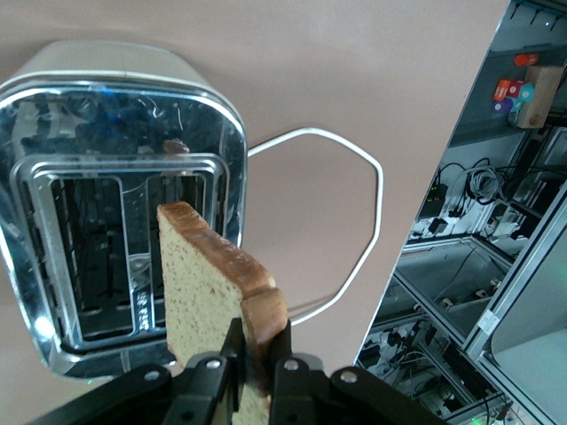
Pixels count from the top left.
- At which pixel can you see the bread, and how far away, in m?
- (208, 297), 0.170 meters
